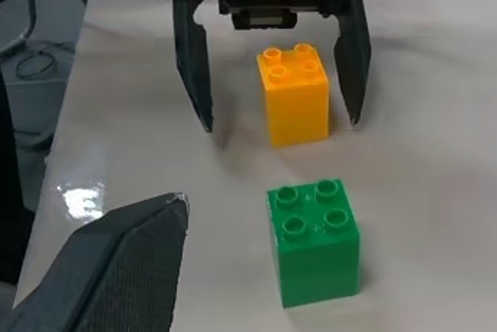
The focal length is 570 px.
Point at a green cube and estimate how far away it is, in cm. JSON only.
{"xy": [313, 227], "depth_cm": 20.3}
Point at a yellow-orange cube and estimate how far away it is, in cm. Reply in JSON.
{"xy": [295, 79], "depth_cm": 26.6}
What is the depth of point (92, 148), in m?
0.28
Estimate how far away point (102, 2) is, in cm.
38.8
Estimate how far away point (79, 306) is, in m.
0.06
